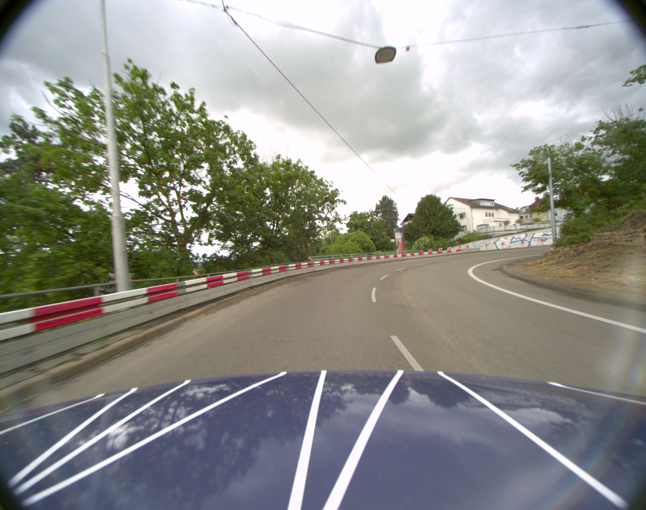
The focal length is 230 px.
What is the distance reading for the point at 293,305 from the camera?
7.46 metres

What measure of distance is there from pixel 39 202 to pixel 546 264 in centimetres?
2558

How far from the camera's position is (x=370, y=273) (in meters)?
17.8

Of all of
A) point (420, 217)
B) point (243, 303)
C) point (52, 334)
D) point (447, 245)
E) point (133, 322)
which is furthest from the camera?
point (420, 217)

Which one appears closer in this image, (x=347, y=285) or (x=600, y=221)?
(x=347, y=285)

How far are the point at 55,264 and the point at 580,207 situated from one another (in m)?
31.8

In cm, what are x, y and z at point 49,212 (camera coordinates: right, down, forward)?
(-685, -113, 566)

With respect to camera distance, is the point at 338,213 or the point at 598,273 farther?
the point at 338,213

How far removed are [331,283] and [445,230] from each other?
38.6 m

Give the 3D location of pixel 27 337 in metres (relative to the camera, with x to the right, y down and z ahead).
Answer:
(-3.84, 1.04, 2.94)

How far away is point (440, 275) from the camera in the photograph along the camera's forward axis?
52.2ft

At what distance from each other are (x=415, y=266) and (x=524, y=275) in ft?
33.4

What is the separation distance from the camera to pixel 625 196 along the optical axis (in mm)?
19135

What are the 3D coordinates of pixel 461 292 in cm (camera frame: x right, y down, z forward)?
(579, 147, 955)

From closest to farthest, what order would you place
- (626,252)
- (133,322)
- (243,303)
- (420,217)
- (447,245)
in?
1. (133,322)
2. (243,303)
3. (626,252)
4. (447,245)
5. (420,217)

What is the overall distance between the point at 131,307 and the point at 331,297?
5.93m

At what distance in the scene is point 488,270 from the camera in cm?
1765

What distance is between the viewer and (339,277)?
15764 mm

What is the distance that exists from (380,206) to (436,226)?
30.6m

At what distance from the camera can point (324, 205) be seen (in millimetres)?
23151

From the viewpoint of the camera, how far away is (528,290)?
9.69 meters

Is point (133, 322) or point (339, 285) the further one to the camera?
point (339, 285)

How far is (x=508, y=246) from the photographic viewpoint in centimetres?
4183
